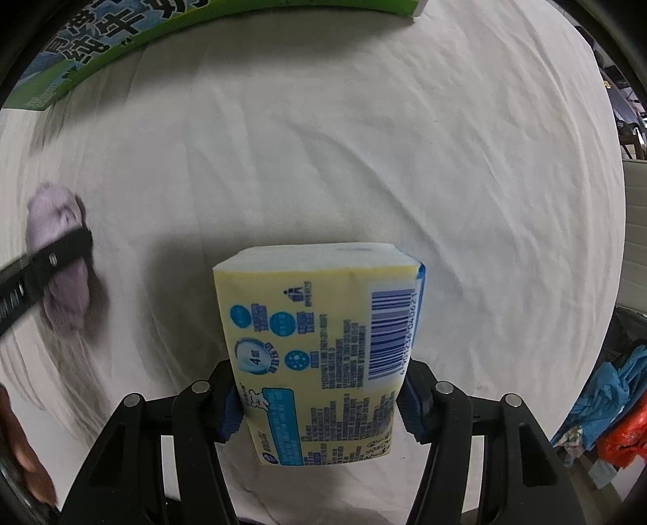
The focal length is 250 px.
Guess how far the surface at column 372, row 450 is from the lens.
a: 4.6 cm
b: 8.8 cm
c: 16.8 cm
b
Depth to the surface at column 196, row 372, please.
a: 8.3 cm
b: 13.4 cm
b
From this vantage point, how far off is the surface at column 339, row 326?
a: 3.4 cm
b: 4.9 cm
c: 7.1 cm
c
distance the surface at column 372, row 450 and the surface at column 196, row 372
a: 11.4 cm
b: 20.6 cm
a
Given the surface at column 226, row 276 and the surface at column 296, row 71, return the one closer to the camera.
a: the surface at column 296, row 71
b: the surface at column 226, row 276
b
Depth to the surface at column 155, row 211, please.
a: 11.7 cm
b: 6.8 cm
a
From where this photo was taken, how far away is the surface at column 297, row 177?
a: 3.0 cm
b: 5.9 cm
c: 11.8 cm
c
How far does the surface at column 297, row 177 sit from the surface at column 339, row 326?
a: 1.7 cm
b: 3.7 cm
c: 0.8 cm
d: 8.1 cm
d
